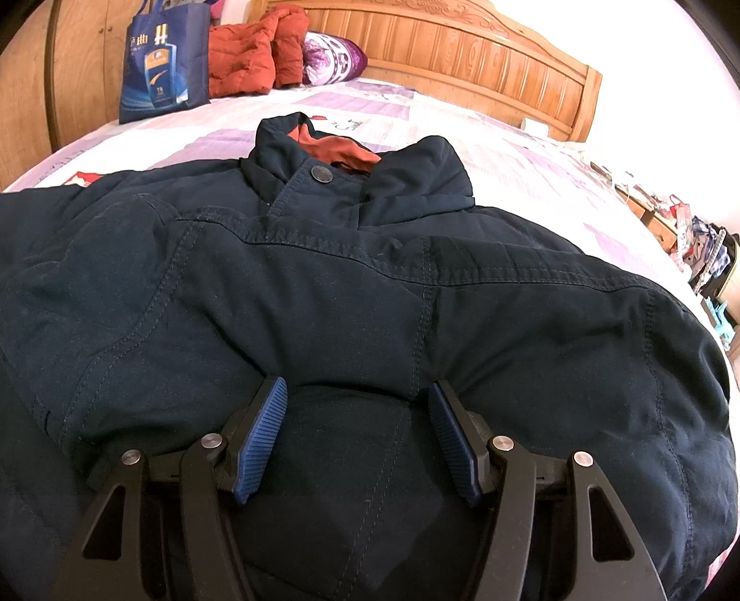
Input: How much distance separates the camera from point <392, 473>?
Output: Approximately 8.5 centimeters.
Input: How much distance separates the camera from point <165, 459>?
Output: Approximately 5.9 centimeters.
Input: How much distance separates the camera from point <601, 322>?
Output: Approximately 11.6 centimeters.
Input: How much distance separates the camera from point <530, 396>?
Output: Approximately 10.4 centimeters.
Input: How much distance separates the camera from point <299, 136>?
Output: Approximately 26.6 centimeters.
